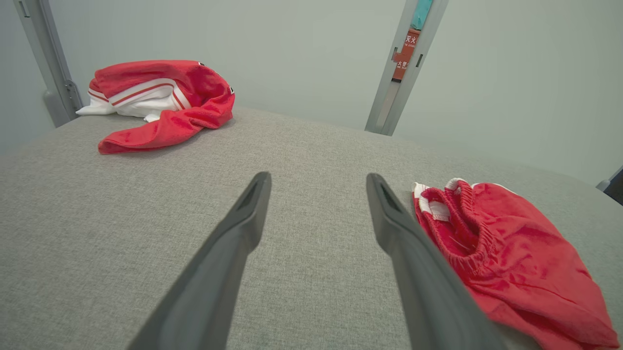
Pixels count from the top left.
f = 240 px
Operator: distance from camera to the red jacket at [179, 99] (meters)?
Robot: 0.342 metres from the camera.
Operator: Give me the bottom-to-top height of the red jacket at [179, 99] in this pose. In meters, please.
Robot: It stands 0.068 metres high.
